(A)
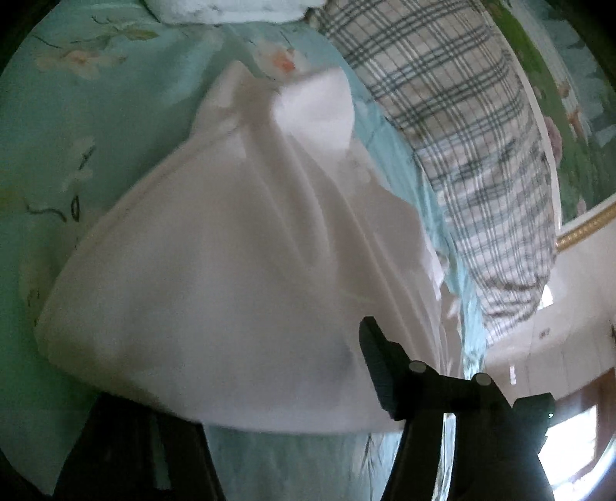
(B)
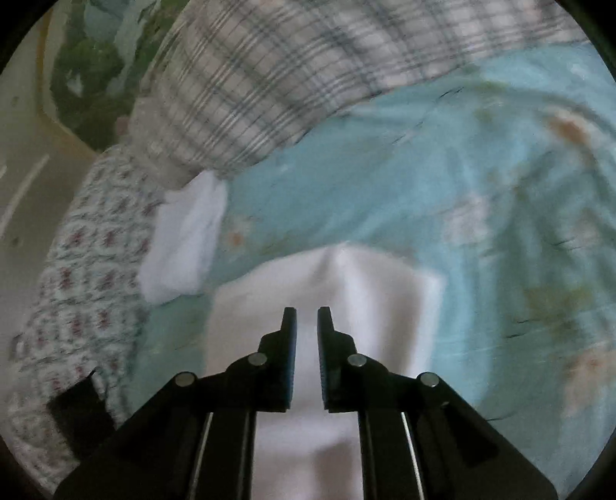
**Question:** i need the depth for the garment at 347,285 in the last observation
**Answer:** ~196 mm

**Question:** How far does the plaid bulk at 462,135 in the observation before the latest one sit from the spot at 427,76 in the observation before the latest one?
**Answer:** ~133 mm

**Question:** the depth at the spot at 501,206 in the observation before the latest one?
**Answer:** ~428 mm

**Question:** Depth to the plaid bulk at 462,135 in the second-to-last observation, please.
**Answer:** ~348 mm

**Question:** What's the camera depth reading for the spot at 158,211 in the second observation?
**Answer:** ~685 mm

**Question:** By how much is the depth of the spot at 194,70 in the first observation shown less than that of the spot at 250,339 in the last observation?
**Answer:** 117 mm

